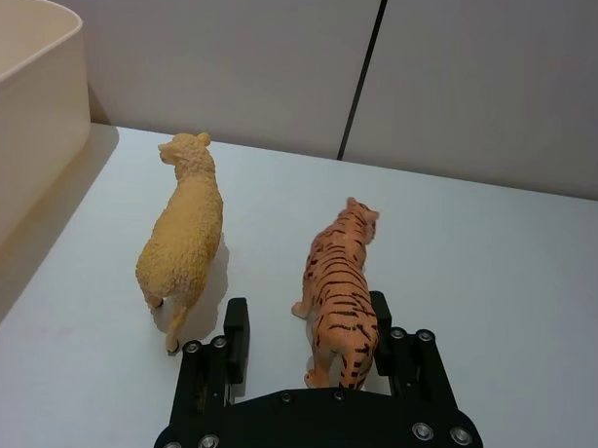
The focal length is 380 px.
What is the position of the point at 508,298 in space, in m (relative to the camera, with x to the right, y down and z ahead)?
(0.131, 0.047, 0.239)

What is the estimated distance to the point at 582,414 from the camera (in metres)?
0.19

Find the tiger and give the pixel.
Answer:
(342,276)

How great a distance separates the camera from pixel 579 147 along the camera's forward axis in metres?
0.32

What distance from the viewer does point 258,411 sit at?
0.12 m

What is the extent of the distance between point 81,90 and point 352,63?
0.18 metres

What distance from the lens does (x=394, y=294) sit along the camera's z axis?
0.22 meters

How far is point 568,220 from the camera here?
0.32 meters

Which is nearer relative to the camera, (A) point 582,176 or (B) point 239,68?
(B) point 239,68

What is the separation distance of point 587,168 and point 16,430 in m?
0.43

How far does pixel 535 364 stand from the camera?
0.20 metres

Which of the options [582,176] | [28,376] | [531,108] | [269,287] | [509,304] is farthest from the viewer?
[582,176]

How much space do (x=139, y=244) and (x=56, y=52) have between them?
10.6cm

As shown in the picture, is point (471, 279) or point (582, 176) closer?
point (471, 279)

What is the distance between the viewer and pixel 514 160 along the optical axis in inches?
12.98

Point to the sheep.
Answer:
(181,238)

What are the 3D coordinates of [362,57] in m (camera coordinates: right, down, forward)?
(0.045, -0.117, 0.271)

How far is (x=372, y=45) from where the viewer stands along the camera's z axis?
265 mm

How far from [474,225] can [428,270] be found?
76mm
